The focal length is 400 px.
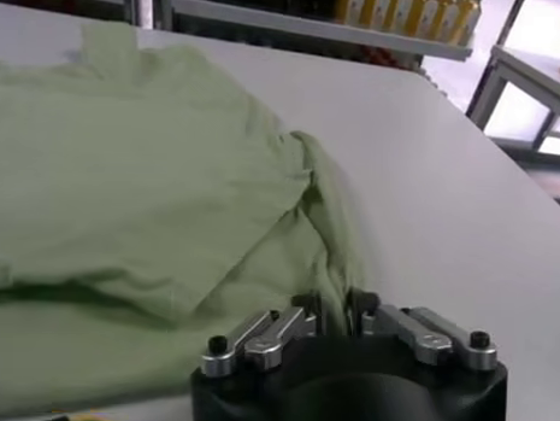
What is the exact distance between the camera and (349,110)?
1.577ft

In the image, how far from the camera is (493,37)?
1728 mm

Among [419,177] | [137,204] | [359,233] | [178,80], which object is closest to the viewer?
[137,204]

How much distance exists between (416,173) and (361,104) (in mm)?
156

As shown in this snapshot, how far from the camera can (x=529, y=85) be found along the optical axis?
0.912m

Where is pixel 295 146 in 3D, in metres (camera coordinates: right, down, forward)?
(0.015, -0.057, 0.356)

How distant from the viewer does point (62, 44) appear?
0.473 meters

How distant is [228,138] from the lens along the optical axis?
356 mm

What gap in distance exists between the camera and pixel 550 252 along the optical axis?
12.38 inches

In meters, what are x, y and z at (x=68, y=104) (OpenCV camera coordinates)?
(-0.179, -0.091, 0.358)

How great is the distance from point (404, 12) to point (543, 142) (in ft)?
5.654

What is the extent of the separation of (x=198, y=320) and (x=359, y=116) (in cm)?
32.1

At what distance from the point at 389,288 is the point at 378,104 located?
0.326 meters

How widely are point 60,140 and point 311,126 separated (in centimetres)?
23.0

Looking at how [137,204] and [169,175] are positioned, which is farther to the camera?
[169,175]

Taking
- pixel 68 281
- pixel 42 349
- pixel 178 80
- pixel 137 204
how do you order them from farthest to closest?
pixel 178 80, pixel 137 204, pixel 68 281, pixel 42 349

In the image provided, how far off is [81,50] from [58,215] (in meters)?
0.299

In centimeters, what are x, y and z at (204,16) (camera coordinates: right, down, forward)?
(-19.2, -49.9, 104.2)

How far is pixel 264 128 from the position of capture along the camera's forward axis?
1.242ft

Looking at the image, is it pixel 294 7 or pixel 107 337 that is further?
pixel 294 7

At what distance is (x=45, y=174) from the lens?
0.921 ft

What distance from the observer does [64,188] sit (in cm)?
27.1
